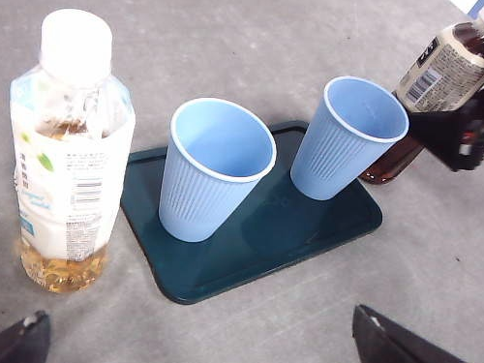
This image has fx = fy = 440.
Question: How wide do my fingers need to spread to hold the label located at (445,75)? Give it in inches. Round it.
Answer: That'd be about 2 inches.

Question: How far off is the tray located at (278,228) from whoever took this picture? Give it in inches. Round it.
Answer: 17 inches from the camera.

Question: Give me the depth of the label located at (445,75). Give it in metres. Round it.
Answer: The depth is 0.40 metres.

